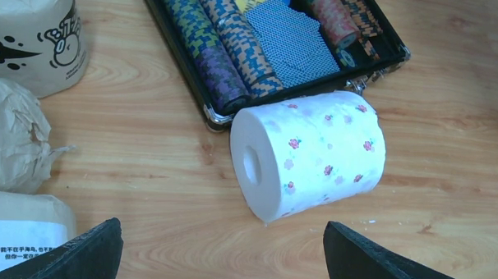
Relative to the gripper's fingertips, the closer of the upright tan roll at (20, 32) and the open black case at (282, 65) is the upright tan roll.
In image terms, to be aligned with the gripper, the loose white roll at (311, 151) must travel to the left.
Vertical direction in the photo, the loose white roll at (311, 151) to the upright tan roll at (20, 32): up.
